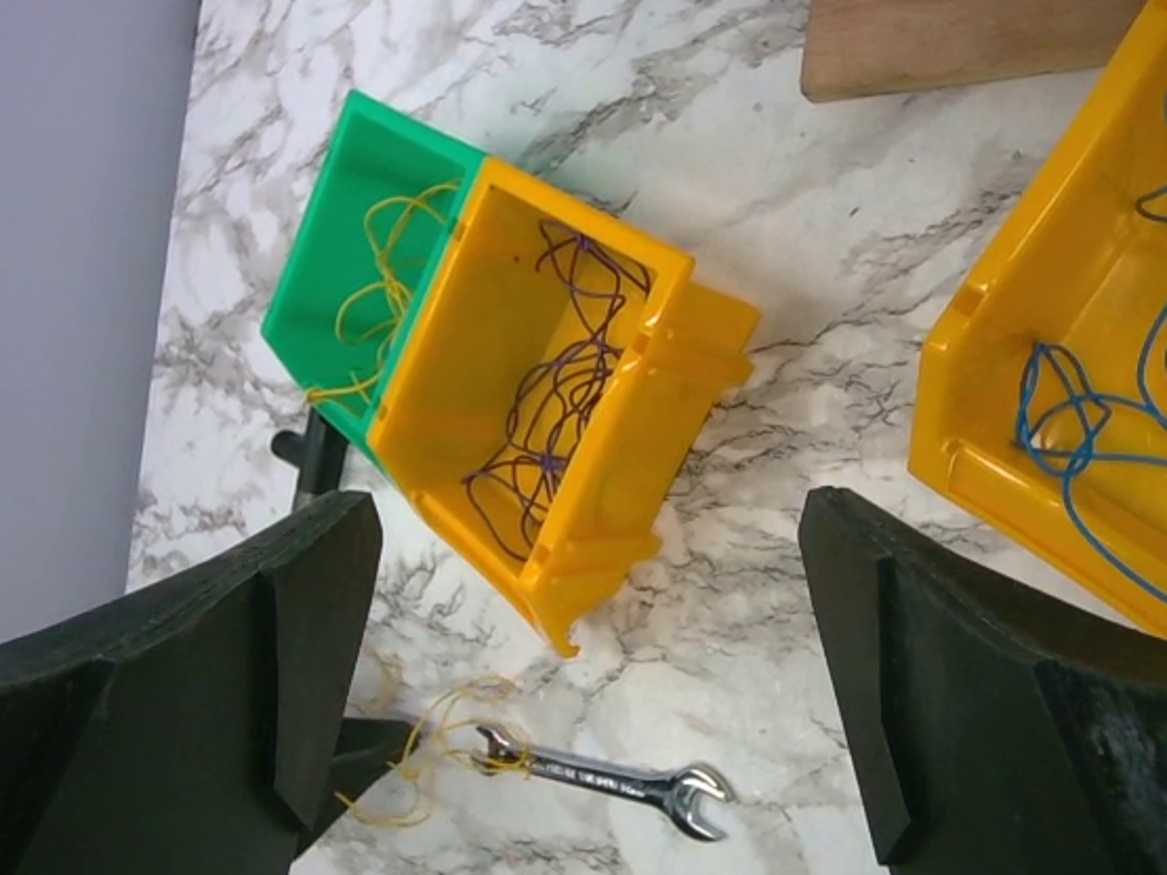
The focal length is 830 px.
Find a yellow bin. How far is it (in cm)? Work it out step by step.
Position in the image: (497, 318)
Endpoints: (407, 345), (674, 479)
Apparent span = √((674 - 407)² + (479 - 345)²) = 299 px
Physical span ≈ 13.1 cm
Depth = focal length · physical span / apparent span = 830 · 13.1 / 299 = 36.4 cm
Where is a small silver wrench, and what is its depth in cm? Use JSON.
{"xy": [669, 791], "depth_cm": 34.9}
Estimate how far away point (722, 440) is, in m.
0.359
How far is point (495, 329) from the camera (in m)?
0.389
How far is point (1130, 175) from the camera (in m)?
0.234
